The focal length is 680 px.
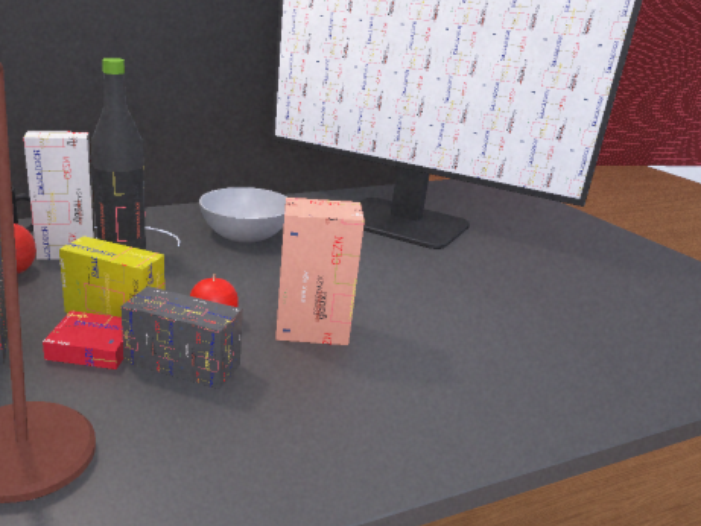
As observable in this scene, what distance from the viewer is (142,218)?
3.360ft

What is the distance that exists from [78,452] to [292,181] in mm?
1188

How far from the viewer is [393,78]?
1.24 metres

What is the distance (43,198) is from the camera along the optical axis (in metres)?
0.98

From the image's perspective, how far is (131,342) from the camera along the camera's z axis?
0.77m

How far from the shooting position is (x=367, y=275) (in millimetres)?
1087

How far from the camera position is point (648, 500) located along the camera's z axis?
195.2 centimetres

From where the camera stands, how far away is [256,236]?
3.699ft

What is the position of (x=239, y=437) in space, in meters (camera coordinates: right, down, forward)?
(-0.114, 0.180, 0.684)

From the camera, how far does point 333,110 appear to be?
4.292 feet

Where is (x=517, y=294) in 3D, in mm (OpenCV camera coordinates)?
(252, 49, 1084)

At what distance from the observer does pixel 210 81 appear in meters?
1.51

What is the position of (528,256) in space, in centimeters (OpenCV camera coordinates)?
(30.3, -1.0, 123.4)
